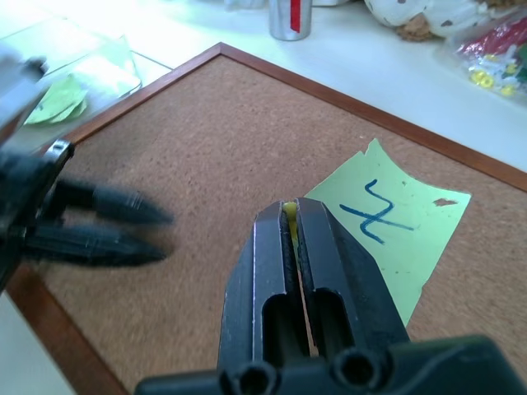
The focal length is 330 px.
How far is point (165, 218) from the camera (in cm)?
22.8
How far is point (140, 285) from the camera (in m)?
0.201
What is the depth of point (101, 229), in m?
0.195
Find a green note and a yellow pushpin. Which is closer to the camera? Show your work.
Green note: at (386, 226), depth ≈ 22.1 cm
Yellow pushpin: at (288, 211), depth ≈ 9.0 cm
Compare the depths: 9.0 < 22.1
Closer to the camera: yellow pushpin
